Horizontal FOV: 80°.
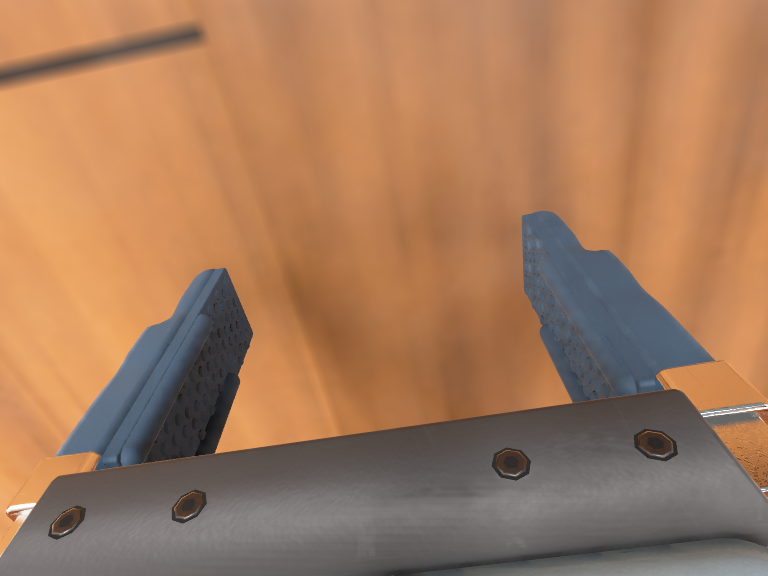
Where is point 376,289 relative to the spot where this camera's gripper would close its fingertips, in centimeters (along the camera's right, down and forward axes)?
(-0.1, 0.4, 4.2)

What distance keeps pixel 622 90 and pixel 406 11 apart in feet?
0.254

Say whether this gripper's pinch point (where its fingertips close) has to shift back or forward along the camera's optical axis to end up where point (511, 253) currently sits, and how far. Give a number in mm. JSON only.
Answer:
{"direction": "forward", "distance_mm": 35}

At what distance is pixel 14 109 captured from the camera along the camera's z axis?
15.6 centimetres

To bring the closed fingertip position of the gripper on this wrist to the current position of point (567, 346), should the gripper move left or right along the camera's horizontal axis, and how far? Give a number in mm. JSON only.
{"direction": "right", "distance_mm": 48}

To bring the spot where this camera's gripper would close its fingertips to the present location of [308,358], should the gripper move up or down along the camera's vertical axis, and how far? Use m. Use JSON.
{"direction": "down", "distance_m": 0.036}

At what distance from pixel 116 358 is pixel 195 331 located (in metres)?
0.120

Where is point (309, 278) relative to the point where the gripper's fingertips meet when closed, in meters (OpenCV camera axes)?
(-0.029, -0.001, 0.039)

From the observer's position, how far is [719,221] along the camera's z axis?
182mm

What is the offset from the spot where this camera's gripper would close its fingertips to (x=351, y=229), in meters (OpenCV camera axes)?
(-0.011, -0.020, 0.028)

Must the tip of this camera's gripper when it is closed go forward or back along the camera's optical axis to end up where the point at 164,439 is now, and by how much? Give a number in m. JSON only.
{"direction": "back", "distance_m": 0.051}

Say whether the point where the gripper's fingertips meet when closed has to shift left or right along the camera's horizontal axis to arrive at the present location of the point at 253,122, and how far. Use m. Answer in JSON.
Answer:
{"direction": "left", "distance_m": 0.043}

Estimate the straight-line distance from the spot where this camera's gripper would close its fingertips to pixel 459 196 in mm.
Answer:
49

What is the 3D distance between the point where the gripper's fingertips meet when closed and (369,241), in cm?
3.4

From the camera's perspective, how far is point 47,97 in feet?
0.506

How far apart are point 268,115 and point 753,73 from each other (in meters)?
0.164

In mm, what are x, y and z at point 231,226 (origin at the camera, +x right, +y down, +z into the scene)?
(-59, -24, 180)

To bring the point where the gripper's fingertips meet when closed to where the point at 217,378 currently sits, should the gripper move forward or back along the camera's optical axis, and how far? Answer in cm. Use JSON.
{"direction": "back", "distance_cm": 2.3}

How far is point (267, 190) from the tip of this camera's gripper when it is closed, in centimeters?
5.6

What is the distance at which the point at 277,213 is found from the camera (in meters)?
0.177
